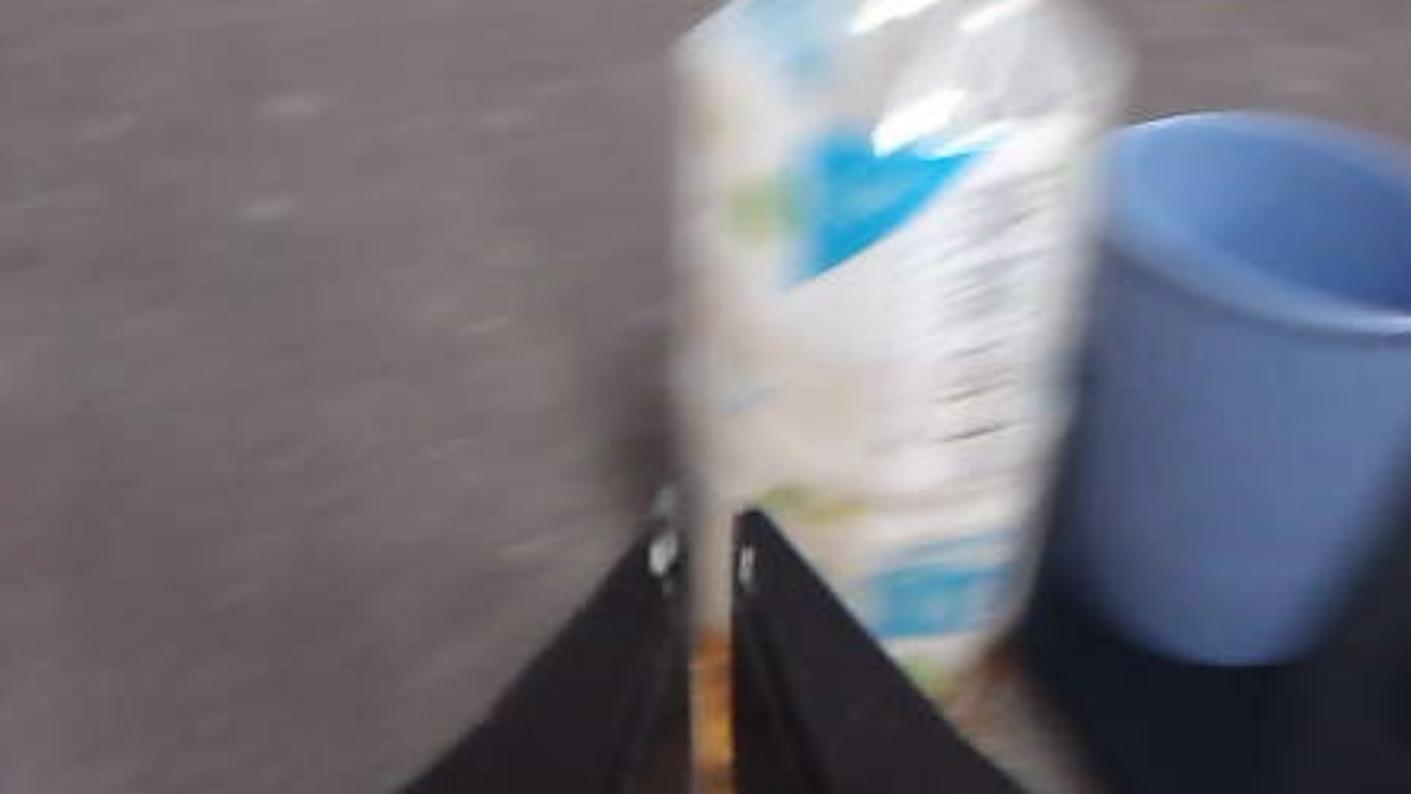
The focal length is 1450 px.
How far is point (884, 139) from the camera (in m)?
0.21
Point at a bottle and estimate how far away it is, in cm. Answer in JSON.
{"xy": [903, 88], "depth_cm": 21.8}
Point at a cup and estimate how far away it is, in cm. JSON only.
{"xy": [1223, 430], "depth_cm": 30.1}
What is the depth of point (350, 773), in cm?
30.6
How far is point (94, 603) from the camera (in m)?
0.34
